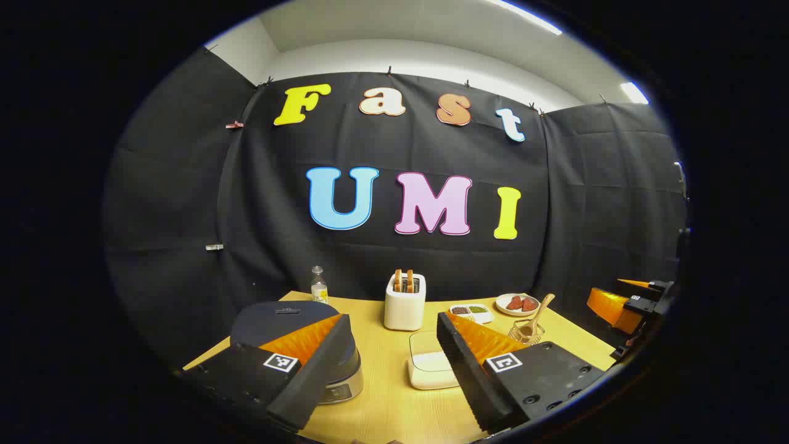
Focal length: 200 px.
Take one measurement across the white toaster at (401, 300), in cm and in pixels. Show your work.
True size ~ 12.1 cm
Edges: (384, 299), (424, 303)
Size in pixels = sqrt((424 - 384)**2 + (303 - 299)**2) = 40 px
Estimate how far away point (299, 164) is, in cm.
82.4
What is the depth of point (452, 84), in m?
0.84
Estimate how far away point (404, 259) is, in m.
0.87
